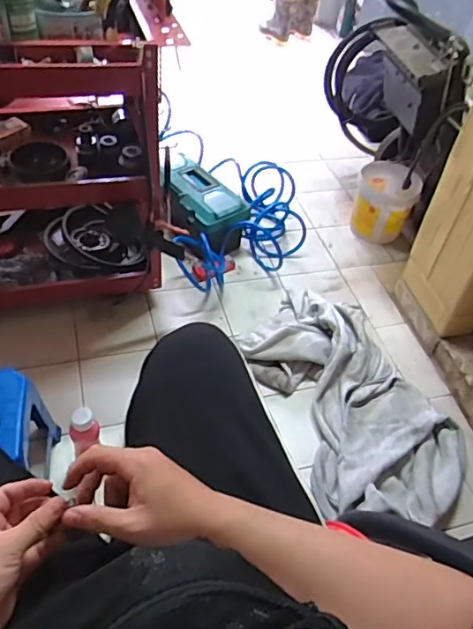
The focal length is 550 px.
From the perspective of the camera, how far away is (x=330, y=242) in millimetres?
1858

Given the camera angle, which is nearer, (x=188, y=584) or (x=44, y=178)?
(x=188, y=584)

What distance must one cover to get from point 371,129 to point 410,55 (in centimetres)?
82.4

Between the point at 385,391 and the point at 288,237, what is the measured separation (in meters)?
0.69

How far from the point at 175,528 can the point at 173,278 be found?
1.15 meters

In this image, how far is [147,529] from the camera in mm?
491

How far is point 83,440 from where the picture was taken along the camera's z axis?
3.602 feet

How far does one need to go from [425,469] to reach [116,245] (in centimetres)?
99.7

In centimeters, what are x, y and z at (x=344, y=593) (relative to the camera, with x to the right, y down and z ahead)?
(8.8, 22.8, 45.9)

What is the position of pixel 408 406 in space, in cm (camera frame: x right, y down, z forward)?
(42.2, 22.6, 136.1)

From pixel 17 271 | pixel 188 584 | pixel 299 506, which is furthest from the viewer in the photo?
pixel 17 271

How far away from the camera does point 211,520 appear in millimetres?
499

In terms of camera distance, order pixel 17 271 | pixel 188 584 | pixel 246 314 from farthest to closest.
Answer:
pixel 246 314, pixel 17 271, pixel 188 584

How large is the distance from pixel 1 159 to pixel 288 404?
908mm

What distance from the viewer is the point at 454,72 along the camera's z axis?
1.38 m

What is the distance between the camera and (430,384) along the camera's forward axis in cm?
152.7

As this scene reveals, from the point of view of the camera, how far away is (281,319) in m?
1.50

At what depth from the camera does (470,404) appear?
1438 mm

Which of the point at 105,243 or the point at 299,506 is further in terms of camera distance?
the point at 105,243

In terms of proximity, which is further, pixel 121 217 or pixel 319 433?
pixel 121 217

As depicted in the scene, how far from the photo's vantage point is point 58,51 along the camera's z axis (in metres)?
0.96

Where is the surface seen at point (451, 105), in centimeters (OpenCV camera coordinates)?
(57.0, -55.6, 143.9)

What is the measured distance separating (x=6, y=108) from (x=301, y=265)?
1.04m
